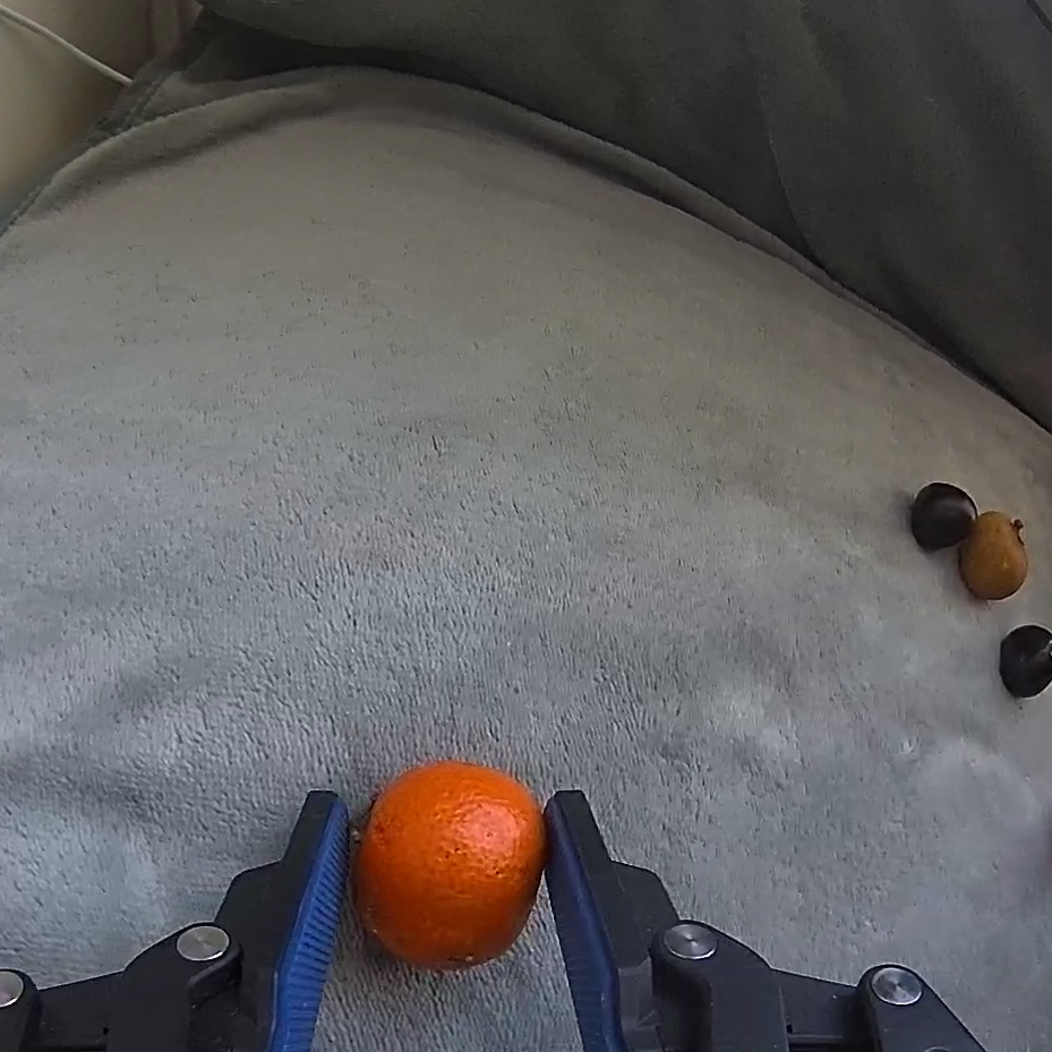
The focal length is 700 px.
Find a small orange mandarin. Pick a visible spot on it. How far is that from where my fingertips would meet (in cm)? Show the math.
Where the fingertips would meet: at (444, 810), depth ≈ 13.1 cm
Small orange mandarin: at (450, 865), depth ≈ 10.3 cm
Ahead = object depth − fingertip depth = 10.3 − 13.1 = -2.8 cm
Right of the fingertips ≈ 0.1 cm
Down from the fingertips ≈ 0.2 cm
Distance = √(ahead² + right² + down²) = √((-2.8)² + 0.1² + 0.2²) = 2.8 cm
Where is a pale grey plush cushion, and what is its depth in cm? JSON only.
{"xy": [348, 469], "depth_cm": 15.5}
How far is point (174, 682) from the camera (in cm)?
13.1
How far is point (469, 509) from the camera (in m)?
0.16
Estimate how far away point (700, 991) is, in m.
0.07
